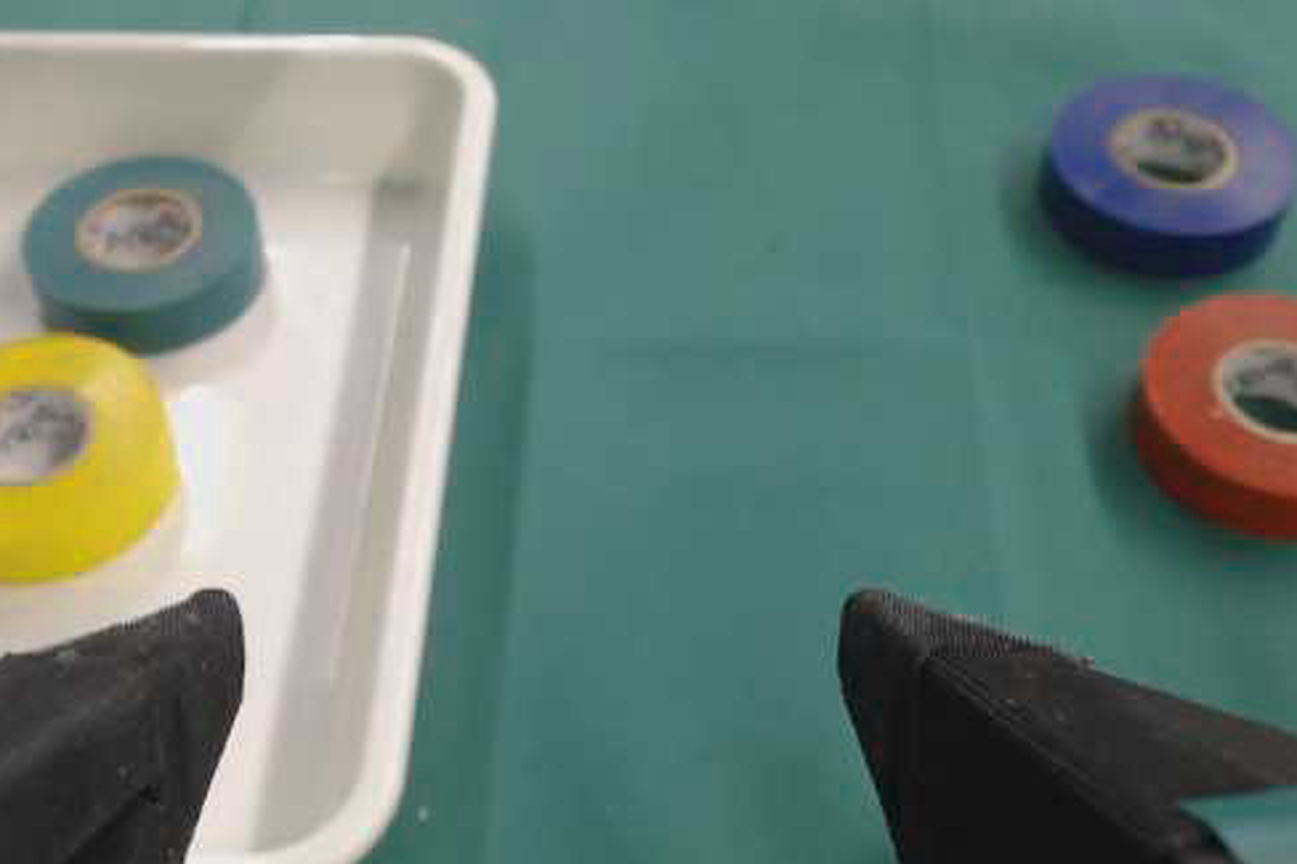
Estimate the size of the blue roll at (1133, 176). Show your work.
True size ~ 7.6 cm
Opposite edges: (1043, 176), (1295, 176)
Apparent size = 1295 - 1043 = 252 px
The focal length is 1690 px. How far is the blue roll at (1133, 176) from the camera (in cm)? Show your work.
Depth = focal length * true size / apparent size = 1690 * 7.6 / 252 = 51.0 cm
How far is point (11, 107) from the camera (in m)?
0.554
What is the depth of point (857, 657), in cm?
16.0
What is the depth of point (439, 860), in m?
0.408
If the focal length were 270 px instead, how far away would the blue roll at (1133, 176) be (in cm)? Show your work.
Depth = focal length * true size / apparent size = 270 * 7.6 / 252 = 8.1 cm
